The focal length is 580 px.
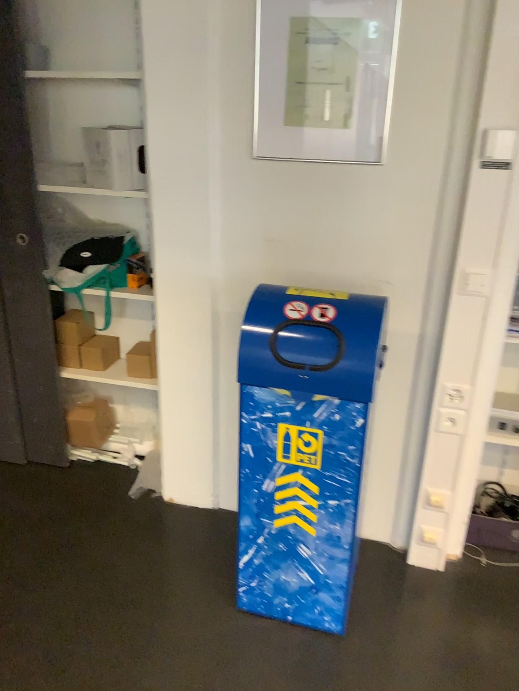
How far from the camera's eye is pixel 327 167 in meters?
1.81

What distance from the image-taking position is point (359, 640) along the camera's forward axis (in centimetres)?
183

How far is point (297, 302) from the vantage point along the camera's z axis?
62.1 inches

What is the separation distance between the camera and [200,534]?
2.26 meters

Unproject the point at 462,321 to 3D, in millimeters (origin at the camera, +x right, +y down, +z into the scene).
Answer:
(634, -52, 1790)

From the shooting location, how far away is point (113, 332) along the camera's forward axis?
2570 mm

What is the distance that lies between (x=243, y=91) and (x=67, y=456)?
5.90 ft

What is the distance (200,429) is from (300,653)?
2.82 feet

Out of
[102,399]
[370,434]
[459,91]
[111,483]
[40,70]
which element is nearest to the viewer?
[459,91]

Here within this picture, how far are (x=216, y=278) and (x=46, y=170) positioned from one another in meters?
0.86

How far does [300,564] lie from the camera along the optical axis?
5.85ft

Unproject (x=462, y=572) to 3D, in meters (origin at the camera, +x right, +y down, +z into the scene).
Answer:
(0.75, 0.86, 2.12)

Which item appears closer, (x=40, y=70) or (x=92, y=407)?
(x=40, y=70)

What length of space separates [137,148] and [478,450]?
169 cm

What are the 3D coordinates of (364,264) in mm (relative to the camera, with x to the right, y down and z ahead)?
(348, -240, 1882)

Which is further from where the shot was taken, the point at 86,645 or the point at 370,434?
the point at 370,434

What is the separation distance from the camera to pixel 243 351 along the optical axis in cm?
158

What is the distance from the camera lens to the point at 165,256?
203 cm

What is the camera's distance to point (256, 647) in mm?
1787

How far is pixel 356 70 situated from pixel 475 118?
369mm

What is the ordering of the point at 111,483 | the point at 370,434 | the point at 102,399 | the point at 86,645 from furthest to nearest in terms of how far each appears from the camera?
the point at 102,399 > the point at 111,483 > the point at 370,434 > the point at 86,645

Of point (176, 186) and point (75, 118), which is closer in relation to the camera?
point (176, 186)

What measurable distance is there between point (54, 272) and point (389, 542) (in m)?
1.70
